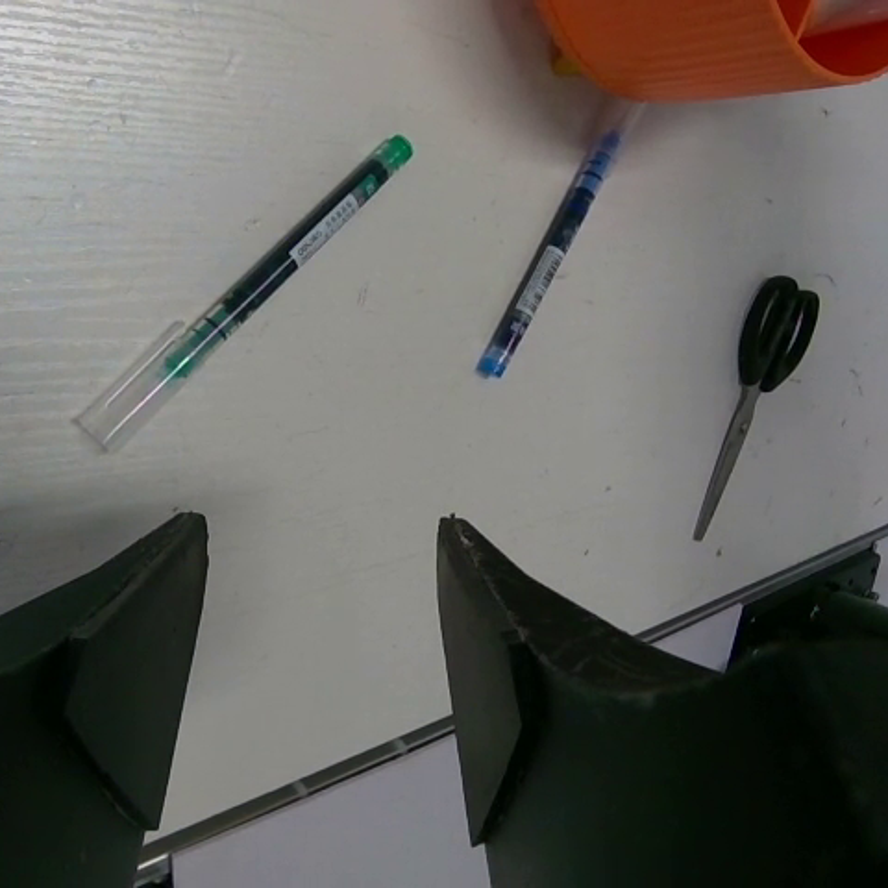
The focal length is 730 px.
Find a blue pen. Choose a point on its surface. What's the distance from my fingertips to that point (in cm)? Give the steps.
Where the fingertips would meet: at (318, 533), depth ≈ 14.9 cm
Blue pen: at (552, 269), depth ≈ 29.5 cm
Forward = object depth − fingertip depth = 29.5 − 14.9 = 14.6 cm
Right of the fingertips ≈ 9.0 cm
Down from the fingertips ≈ -9.1 cm
Distance = √(forward² + right² + down²) = √(14.6² + 9.0² + (-9.1)²) = 19.4 cm
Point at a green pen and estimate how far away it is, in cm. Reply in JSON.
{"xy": [252, 287], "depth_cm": 22.8}
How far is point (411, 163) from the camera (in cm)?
25.4
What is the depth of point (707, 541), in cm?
44.4
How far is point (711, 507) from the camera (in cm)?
43.3
